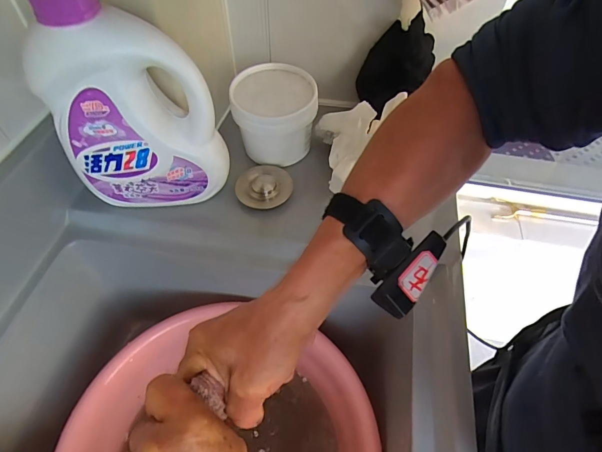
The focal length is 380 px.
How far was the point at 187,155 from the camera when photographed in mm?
479

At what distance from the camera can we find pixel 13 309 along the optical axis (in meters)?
0.546

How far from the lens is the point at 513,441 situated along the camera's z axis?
345mm

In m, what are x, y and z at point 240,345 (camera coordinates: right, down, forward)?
(-0.041, 0.081, 0.255)

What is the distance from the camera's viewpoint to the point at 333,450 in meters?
0.512

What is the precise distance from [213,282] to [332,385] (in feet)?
0.729

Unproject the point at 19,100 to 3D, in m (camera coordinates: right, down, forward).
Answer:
(-0.351, -0.156, 0.468)

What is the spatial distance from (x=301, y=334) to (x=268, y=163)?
1.253ft

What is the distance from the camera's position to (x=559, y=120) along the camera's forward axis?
229 mm

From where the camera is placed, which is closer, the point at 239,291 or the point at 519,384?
the point at 519,384

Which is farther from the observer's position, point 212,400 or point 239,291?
point 239,291

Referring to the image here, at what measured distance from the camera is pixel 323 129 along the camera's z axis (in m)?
0.560

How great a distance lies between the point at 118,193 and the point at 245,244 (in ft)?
0.623

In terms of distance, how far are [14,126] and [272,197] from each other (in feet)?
1.130

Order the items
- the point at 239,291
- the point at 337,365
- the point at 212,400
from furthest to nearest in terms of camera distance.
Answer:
the point at 239,291
the point at 337,365
the point at 212,400

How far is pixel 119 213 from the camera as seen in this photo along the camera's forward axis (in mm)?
548

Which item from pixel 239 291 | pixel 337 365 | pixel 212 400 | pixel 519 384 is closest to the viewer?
pixel 212 400

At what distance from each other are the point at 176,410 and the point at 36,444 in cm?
40.8

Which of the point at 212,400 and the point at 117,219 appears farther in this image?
the point at 117,219

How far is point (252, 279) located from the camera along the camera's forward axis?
52.8 cm

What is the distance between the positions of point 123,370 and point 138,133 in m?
0.315

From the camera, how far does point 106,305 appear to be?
1.998 feet

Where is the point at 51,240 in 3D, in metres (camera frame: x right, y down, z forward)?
(-0.368, 0.022, 0.553)
